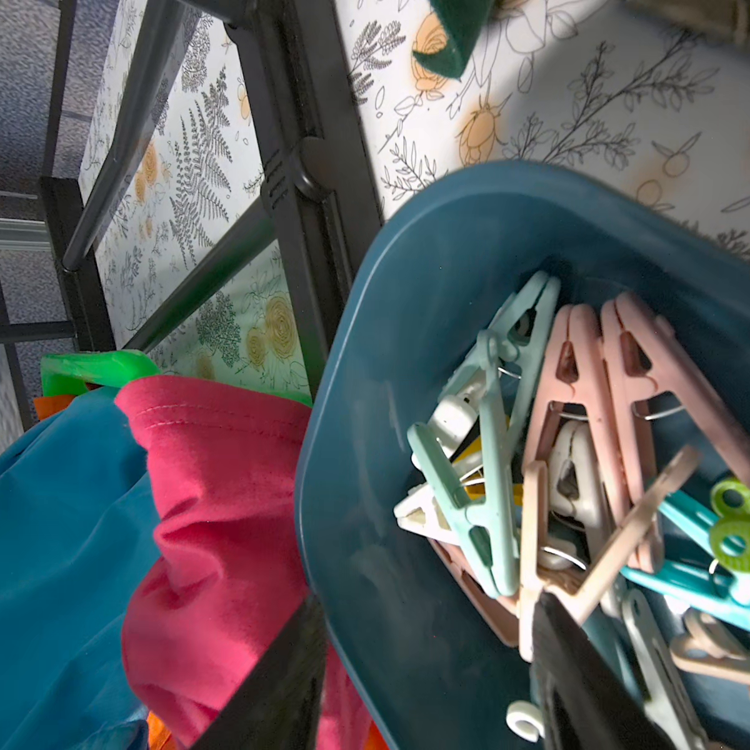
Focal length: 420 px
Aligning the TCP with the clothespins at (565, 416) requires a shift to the right.
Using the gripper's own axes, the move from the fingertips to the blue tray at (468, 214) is 1 centimeter to the right, 8 centimeters up and 4 centimeters forward.
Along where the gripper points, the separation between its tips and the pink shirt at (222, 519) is 5 centimeters.
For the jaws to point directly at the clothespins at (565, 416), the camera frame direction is up.
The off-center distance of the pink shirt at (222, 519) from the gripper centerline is 7 centimeters to the left.
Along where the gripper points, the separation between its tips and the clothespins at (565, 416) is 5 centimeters.
